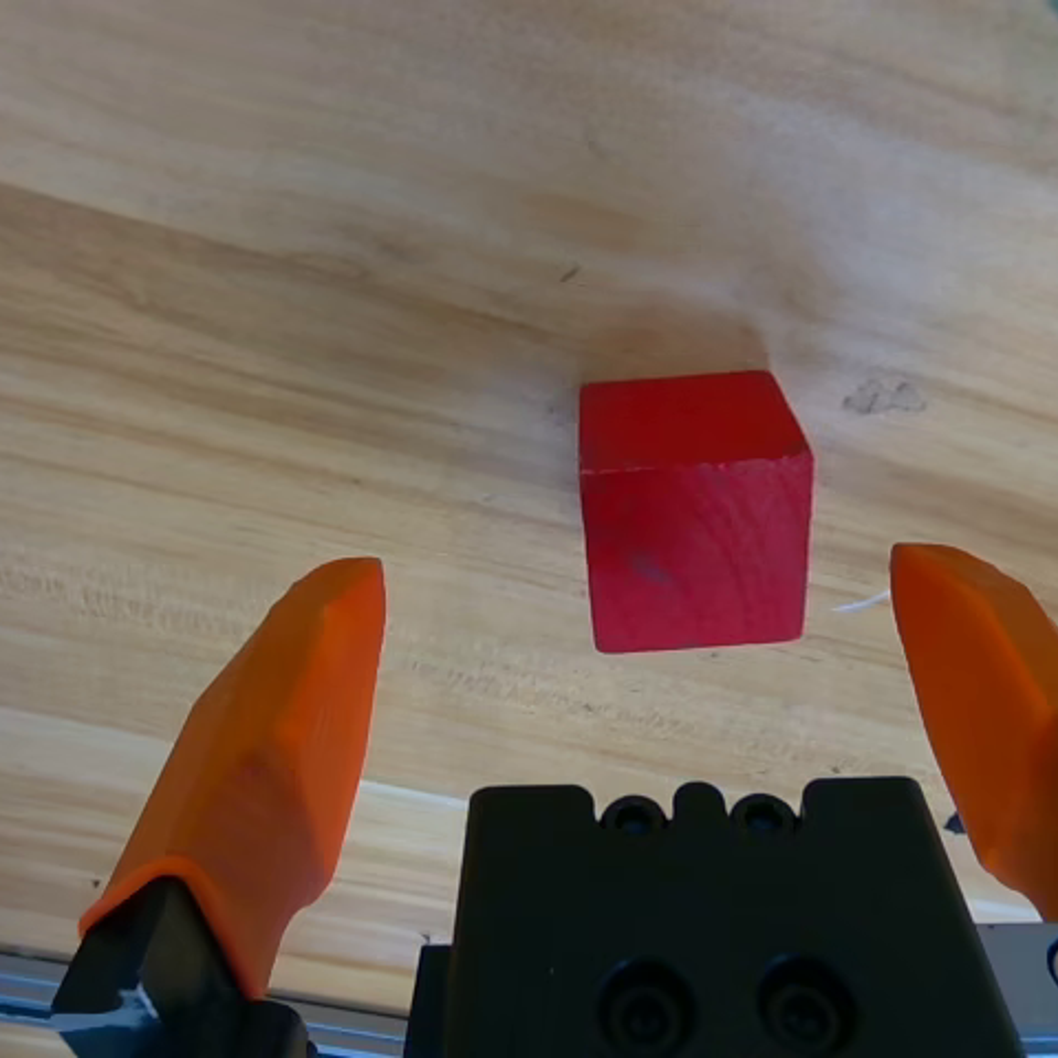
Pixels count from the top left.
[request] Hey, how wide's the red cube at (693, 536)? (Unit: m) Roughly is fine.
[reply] The real-world width of the red cube at (693, 536) is close to 0.04 meters.
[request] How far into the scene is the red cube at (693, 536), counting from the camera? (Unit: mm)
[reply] The red cube at (693, 536) has a depth from the camera of 153 millimeters.
